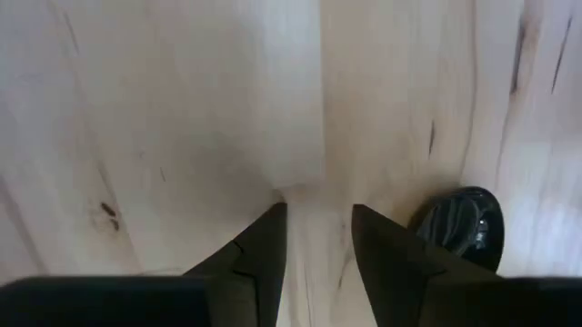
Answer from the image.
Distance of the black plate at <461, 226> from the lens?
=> 4.6 inches
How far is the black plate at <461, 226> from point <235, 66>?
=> 4.1 inches
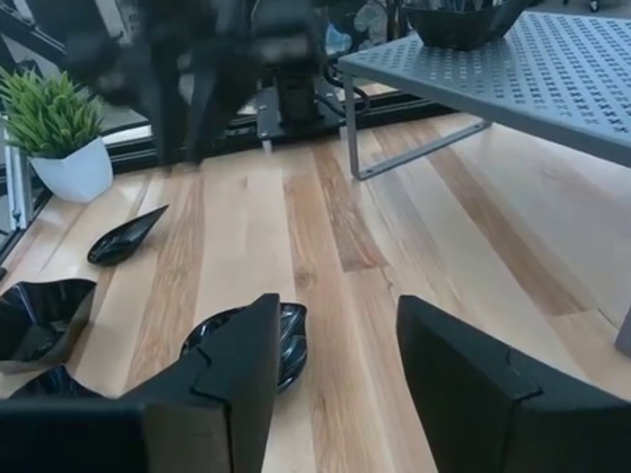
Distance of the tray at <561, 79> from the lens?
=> 12.0 inches
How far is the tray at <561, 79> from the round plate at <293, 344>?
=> 10.3 inches
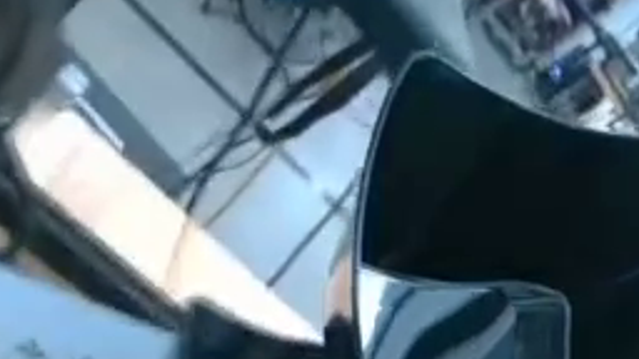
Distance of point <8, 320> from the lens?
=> 7.0 inches
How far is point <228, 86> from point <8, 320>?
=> 100.1 inches
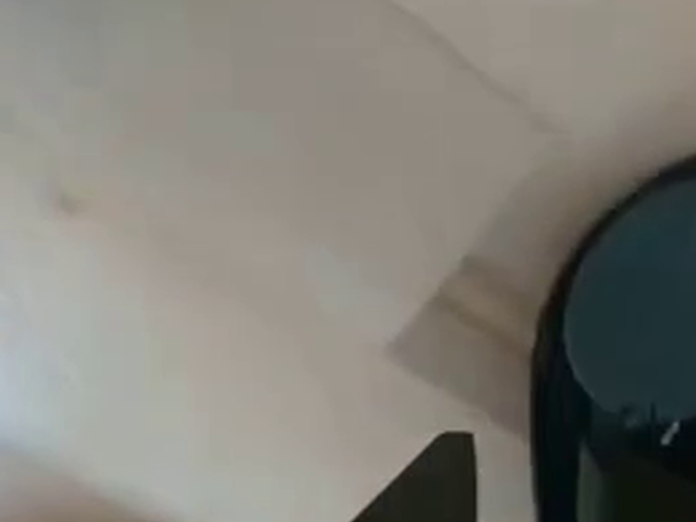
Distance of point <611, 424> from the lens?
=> 5.0 inches
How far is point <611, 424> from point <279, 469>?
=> 2.2 inches
